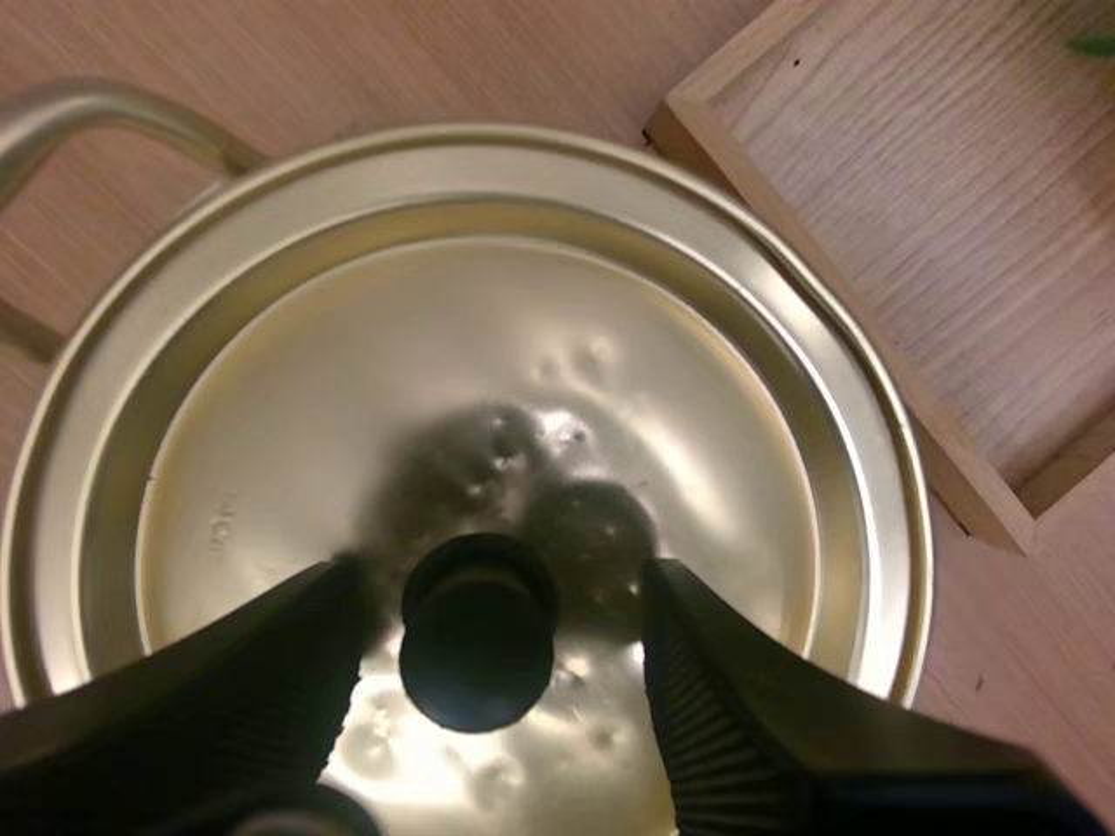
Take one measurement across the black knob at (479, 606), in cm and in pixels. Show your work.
Real span ≈ 3.5 cm
Opposite edges: (475, 732), (482, 534)
Span in the image = √((482 − 475)² + (732 − 534)²) = 198 px
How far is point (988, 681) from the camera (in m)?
0.216
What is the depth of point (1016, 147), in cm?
19.3
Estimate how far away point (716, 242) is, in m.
0.123
